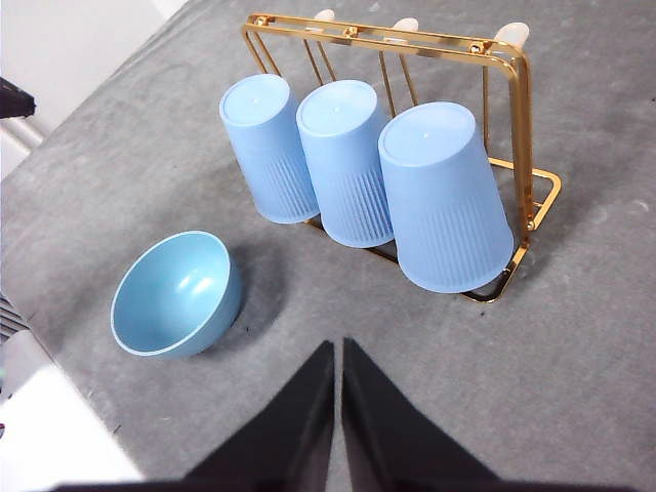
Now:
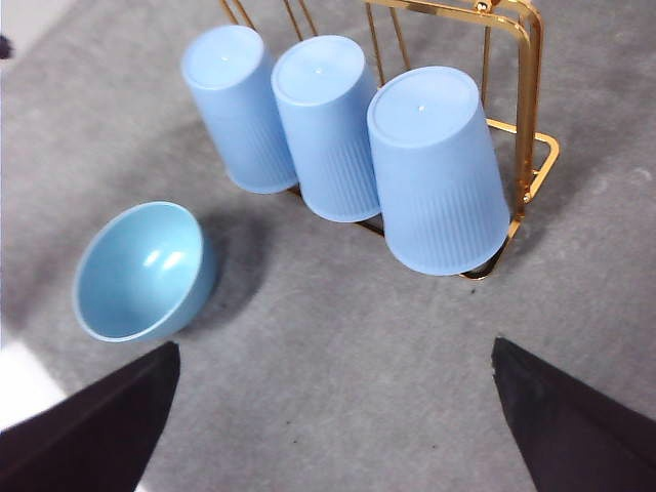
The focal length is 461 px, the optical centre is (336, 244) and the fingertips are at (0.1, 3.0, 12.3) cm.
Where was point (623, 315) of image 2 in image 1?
[627, 334]
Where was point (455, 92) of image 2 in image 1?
[455, 122]
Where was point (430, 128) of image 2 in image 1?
[432, 150]
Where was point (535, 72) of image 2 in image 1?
[525, 103]
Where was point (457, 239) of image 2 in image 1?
[462, 255]
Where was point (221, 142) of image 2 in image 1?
[251, 176]
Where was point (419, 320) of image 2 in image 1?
[431, 341]
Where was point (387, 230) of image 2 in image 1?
[399, 251]
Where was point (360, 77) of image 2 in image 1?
[373, 113]
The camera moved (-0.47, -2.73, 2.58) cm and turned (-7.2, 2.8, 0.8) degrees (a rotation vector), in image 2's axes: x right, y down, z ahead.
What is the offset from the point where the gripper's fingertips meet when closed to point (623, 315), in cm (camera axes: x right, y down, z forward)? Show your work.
Match in image 1: (627, 334)
Lens distortion: small
Without the rotation = (627, 334) rotated by (7.2, -2.8, -0.8) degrees = (593, 270)
Shift in y = 270 − 315 = -45 px
Pixels from centre = 270 − 244 = 26 px
Depth = (focal length × move down − pixels from centre × move ahead) ÷ shift = (461 × (-2.73) − 26 × 2.58) ÷ (-45) = (-1258.53 − 67.08) ÷ (-45) = -1325.61 ÷ (-45) = 29.5 cm
Right of the camera = (x − centre x) × depth ÷ focal length = (623 − 336) × 29.5 ÷ 461 = 18.4 cm
Down from the camera = (y − centre y) × depth ÷ focal length = (315 − 244) × 29.5 ÷ 461 = 4.5 cm
Offset = (right, down, depth) − fingertips = (18.4, 4.5, 29.5) − (0.1, 3.0, 12.3) = (18.3, 1.5, 17.2) cm
Between the fingers? no
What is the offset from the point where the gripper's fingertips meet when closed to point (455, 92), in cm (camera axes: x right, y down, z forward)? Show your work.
Match in image 1: (455, 122)
Lens distortion: small
Without the rotation = (455, 122) rotated by (7.2, -2.8, -0.8) degrees = (434, 58)
Shift in y = 58 − 92 = -34 px
Pixels from centre = 58 − 244 = -186 px
Depth = (focal length × move down − pixels from centre × move ahead) ÷ shift = (461 × (-2.73) − (-186) × 2.58) ÷ (-34) = (-1258.53 − (-479.88)) ÷ (-34) = -778.65 ÷ (-34) = 22.9 cm
Right of the camera = (x − centre x) × depth ÷ focal length = (455 − 336) × 22.9 ÷ 461 = 5.9 cm
Down from the camera = (y − centre y) × depth ÷ focal length = (92 − 244) × 22.9 ÷ 461 = -7.6 cm
Offset = (right, down, depth) − fingertips = (5.9, -7.6, 22.9) − (0.1, 3.0, 12.3) = (5.8, -10.6, 10.6) cm
Between the fingers? no
